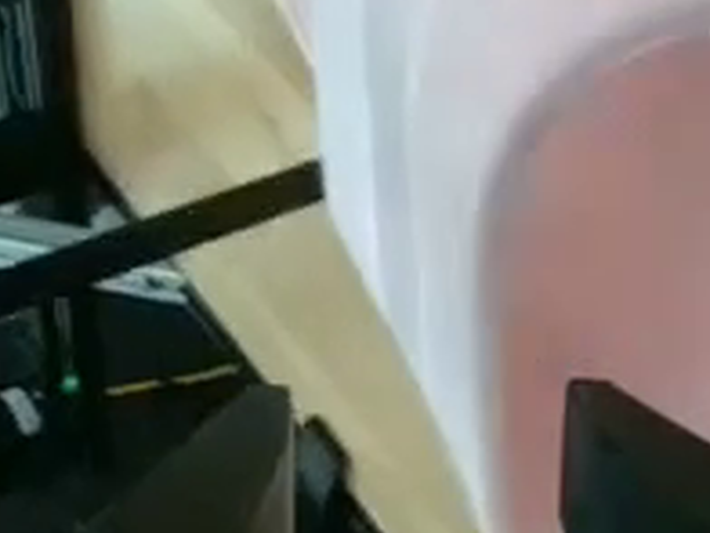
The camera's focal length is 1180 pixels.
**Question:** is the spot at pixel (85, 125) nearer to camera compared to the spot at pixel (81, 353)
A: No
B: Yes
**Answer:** B

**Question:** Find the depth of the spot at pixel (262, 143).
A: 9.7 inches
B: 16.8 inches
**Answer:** B

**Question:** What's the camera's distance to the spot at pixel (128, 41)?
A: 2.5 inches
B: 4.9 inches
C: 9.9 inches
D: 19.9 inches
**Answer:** D

